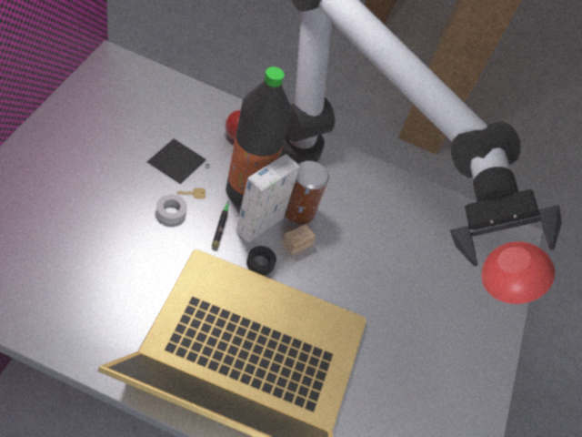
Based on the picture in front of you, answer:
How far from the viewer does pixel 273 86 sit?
3.595 ft

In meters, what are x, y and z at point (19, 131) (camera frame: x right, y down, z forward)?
(-0.532, -0.170, 1.312)

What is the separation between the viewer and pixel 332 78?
270.6 centimetres

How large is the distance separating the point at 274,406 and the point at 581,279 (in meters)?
1.645

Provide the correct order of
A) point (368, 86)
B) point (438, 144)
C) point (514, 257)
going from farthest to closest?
1. point (368, 86)
2. point (438, 144)
3. point (514, 257)

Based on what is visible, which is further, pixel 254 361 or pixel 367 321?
pixel 367 321

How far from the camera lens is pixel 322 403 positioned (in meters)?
1.092

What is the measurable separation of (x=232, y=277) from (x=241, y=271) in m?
0.021

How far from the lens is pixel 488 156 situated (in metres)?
1.057

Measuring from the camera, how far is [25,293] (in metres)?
1.116

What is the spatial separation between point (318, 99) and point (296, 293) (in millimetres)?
382

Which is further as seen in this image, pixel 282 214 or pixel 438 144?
pixel 438 144

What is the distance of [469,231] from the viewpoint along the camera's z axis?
992 millimetres

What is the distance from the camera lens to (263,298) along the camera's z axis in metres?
1.186

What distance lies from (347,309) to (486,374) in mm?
273

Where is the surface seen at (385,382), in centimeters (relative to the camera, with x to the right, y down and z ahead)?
(16.2, 28.2, 114.9)

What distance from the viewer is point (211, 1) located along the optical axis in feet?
9.337

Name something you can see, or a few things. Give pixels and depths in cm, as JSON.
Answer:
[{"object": "marker", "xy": [220, 227], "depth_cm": 125.6}]
